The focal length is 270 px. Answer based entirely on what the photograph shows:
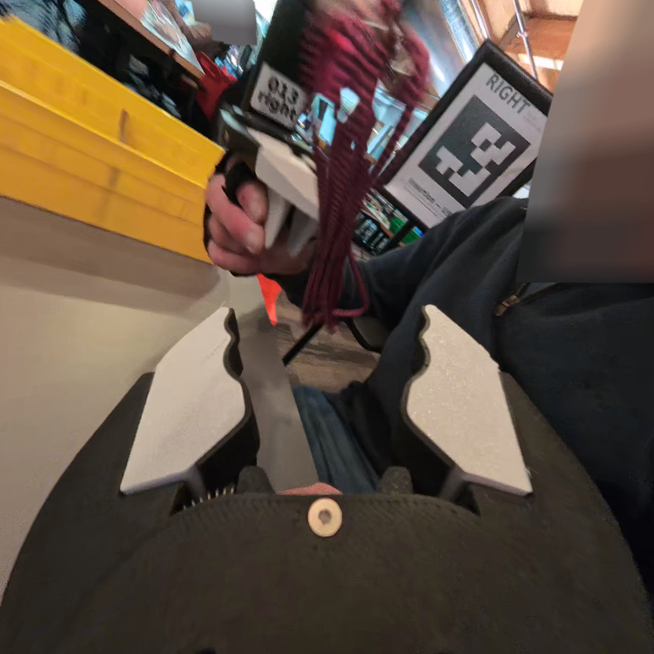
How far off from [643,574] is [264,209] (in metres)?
0.390

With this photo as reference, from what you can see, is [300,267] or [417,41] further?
[300,267]

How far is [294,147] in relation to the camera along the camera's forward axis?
0.668 feet

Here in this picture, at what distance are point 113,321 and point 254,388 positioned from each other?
14.0cm

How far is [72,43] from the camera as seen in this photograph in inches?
82.25

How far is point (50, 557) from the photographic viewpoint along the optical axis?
0.156 feet

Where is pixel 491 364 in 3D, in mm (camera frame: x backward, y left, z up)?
(-88, -53, -12)

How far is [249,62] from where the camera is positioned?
7.868ft

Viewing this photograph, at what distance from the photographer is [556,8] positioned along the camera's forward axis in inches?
118.46

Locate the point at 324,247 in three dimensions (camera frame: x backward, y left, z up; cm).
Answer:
(-13.0, 0.1, 3.8)

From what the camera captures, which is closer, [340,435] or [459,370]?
[459,370]

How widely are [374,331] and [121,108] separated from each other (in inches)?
18.91

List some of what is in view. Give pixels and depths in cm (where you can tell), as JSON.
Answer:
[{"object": "orange cone", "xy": [270, 300]}, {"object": "cables", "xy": [336, 212]}, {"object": "framed black-and-white marker", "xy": [470, 152], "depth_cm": 57.2}, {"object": "desk", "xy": [71, 354], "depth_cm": 20.5}]

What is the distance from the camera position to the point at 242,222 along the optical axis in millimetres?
183

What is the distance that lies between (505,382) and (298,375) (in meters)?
1.415

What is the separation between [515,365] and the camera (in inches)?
11.57

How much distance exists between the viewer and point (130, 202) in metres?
0.298

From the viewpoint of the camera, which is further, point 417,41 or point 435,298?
point 435,298
